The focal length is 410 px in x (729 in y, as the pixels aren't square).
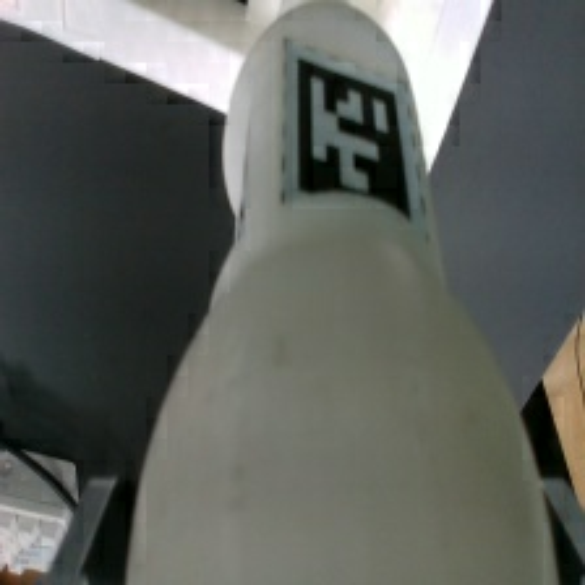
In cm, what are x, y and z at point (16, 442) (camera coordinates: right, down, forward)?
(-25.4, 7.9, 37.5)

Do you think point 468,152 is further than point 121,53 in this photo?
Yes

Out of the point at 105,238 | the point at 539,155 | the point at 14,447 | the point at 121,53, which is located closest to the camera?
the point at 121,53

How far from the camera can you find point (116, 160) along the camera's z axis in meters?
0.255

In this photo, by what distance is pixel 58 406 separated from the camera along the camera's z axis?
354 millimetres

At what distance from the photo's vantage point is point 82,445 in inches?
14.88

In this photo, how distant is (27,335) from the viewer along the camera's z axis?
319mm

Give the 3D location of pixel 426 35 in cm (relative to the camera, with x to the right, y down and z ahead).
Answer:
(6.2, -6.7, 19.6)

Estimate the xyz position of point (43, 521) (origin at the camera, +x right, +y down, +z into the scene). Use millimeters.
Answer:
(-210, 109, 343)

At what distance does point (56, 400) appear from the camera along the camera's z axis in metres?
0.352

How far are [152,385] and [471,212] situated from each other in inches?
10.04

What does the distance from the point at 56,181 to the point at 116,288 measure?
0.057 metres

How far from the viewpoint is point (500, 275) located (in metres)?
0.293

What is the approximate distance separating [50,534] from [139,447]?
0.257ft

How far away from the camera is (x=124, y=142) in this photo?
25.0cm

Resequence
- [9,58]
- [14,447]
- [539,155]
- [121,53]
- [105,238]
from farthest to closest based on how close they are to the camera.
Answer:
[14,447]
[105,238]
[539,155]
[9,58]
[121,53]

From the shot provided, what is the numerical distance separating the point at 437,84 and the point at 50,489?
352mm

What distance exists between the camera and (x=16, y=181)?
0.858 ft

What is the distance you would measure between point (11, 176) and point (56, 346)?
3.59 inches

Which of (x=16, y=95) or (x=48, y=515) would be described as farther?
(x=48, y=515)

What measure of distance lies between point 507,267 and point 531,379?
0.082 meters

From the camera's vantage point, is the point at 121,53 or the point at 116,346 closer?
the point at 121,53

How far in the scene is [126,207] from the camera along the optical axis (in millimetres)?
270
